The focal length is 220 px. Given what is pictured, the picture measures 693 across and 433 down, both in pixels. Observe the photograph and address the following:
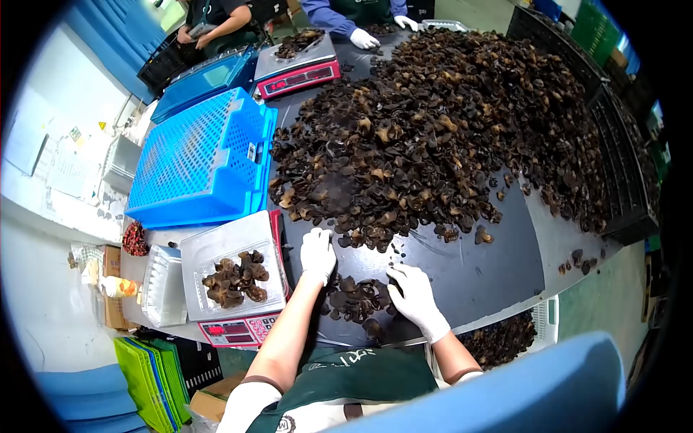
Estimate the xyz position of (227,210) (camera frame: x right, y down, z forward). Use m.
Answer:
(-0.303, -0.024, 0.556)

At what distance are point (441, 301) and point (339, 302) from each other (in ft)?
0.774

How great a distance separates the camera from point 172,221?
610 millimetres

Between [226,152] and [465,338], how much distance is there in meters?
1.066

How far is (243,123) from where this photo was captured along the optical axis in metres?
0.548

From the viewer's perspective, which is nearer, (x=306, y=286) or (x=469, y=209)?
(x=306, y=286)

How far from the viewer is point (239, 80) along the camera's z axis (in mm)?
632

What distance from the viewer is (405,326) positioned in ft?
1.498

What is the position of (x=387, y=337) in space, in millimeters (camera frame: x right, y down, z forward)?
(113, 271, 452)

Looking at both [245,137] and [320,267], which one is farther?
[245,137]

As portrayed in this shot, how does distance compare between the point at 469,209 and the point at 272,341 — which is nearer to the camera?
the point at 272,341

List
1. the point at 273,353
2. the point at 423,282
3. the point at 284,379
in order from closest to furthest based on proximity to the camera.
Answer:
the point at 284,379 < the point at 273,353 < the point at 423,282

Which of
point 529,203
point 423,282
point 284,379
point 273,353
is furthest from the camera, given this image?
point 529,203

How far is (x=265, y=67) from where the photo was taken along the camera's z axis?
64.1 centimetres

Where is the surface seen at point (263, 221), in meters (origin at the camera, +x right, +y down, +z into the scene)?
(-0.163, 0.004, 0.465)

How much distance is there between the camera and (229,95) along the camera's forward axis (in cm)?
53.9

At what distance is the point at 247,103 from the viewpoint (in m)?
0.533

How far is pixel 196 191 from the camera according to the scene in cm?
46.1

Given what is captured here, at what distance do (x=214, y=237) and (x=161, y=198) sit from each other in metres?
0.230

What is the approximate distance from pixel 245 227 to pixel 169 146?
43.4 cm

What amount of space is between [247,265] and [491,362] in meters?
1.005

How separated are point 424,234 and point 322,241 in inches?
9.44

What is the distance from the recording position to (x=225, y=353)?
1300 mm
